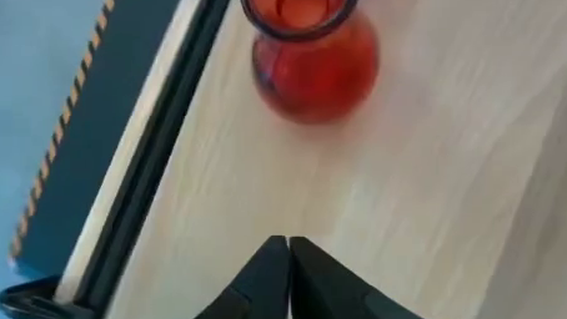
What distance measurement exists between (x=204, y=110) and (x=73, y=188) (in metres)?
1.16

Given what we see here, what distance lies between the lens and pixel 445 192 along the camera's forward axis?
0.749ft

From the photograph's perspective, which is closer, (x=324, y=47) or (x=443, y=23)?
(x=324, y=47)

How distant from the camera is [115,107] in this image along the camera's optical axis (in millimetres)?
1243

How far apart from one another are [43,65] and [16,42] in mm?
137

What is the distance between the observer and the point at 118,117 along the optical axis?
4.060 feet

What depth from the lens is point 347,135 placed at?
0.24 meters

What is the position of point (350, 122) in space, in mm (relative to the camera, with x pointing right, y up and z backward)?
(38, 21, -240)

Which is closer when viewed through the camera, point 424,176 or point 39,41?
point 424,176

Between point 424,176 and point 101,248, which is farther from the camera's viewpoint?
point 101,248

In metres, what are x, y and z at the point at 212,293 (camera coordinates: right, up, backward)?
(-0.043, -0.081, -0.239)

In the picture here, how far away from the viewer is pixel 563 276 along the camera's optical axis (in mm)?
254

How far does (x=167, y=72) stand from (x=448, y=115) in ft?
0.62

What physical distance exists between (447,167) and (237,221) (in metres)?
0.12

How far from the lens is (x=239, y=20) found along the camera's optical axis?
258 millimetres

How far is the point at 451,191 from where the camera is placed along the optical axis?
22.8cm

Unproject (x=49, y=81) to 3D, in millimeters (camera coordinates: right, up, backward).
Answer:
(-775, 259, -1296)

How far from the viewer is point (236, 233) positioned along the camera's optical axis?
24.1 cm

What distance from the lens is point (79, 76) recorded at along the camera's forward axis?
1276 millimetres

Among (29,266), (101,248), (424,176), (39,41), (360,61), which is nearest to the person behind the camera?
(360,61)

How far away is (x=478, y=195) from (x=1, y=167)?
1.49 metres

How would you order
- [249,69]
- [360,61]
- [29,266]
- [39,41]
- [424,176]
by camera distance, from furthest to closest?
1. [39,41]
2. [29,266]
3. [249,69]
4. [424,176]
5. [360,61]

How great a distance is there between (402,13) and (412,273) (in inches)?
5.87
